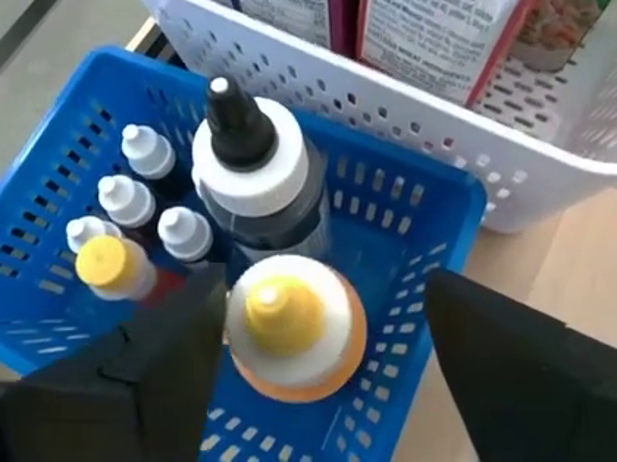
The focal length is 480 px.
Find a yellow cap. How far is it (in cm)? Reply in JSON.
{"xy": [284, 307], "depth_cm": 9.9}
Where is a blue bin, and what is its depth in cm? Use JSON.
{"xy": [9, 299], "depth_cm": 17.6}
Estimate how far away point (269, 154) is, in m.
0.111
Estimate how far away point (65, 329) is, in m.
0.185
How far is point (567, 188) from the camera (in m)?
0.128
